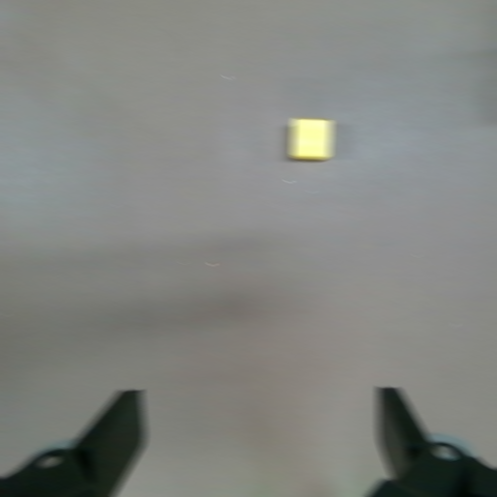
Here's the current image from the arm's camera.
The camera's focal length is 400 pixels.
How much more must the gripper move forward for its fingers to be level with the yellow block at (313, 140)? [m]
approx. 0.40 metres
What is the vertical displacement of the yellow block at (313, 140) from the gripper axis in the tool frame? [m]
up 0.16 metres
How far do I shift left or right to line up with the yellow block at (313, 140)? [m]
right 0.05 metres
